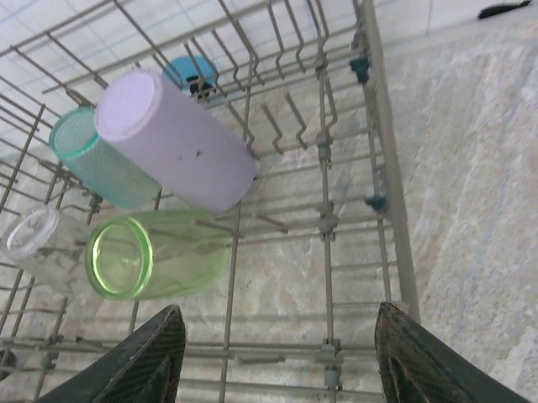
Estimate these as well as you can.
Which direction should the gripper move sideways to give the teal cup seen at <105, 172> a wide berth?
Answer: Right
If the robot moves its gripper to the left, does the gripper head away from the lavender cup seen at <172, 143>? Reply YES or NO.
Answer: NO
